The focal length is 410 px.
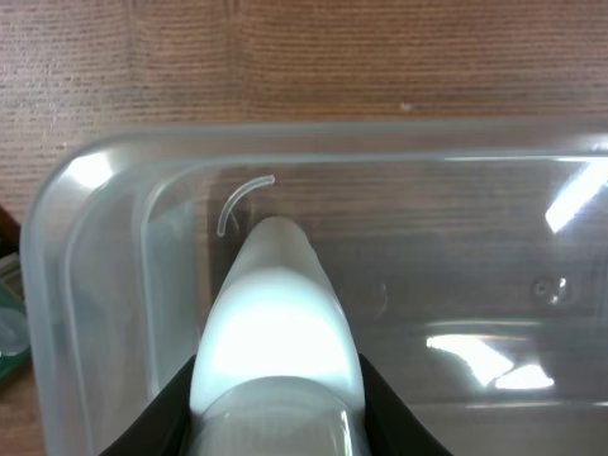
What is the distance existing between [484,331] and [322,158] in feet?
0.338

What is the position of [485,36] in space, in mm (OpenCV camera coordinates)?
(67, -72, 156)

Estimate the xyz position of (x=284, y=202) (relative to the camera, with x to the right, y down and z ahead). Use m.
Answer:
(-0.008, -0.010, 0.162)

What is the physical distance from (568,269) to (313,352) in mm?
151

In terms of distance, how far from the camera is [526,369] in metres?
0.187

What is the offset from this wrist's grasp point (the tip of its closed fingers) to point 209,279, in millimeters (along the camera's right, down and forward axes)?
(-33, -13, 71)

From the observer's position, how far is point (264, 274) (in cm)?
8.1

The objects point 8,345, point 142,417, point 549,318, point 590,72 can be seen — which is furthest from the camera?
point 549,318

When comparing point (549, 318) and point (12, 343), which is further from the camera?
point (549, 318)

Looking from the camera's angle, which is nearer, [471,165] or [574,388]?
[471,165]

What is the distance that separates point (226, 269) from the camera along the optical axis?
166 millimetres

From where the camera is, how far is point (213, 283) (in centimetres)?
16.6

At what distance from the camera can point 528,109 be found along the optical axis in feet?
0.533

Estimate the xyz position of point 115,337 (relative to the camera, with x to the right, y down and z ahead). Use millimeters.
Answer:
(-82, 48, 174)

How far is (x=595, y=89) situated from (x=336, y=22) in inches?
4.08

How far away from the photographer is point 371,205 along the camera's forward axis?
166mm

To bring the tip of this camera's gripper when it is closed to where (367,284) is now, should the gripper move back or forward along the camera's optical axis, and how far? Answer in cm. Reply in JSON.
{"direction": "forward", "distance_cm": 7.8}

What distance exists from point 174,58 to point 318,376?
127mm

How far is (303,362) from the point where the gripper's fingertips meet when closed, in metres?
0.025

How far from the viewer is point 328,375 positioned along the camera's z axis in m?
0.074

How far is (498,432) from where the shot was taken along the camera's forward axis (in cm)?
19.3

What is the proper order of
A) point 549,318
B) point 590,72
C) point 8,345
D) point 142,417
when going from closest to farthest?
point 142,417, point 8,345, point 590,72, point 549,318

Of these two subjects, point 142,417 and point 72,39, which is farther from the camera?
point 72,39

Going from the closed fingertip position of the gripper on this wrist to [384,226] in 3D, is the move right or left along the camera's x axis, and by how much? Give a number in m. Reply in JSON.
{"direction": "right", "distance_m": 0.038}

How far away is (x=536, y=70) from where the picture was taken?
160mm

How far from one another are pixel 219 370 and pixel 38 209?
0.131 meters

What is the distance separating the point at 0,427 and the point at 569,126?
0.270 metres
